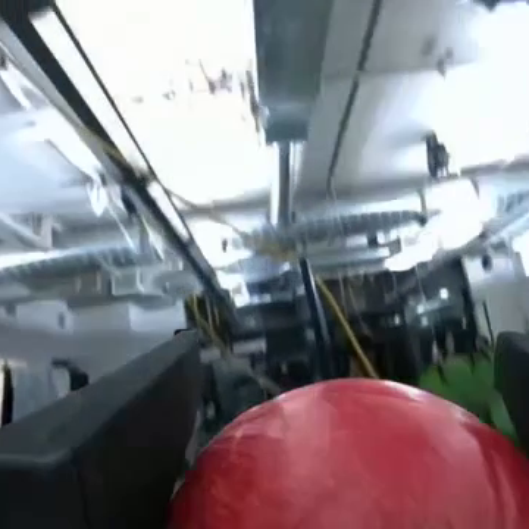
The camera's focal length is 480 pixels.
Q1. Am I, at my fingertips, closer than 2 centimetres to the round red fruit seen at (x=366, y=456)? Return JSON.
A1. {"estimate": false}

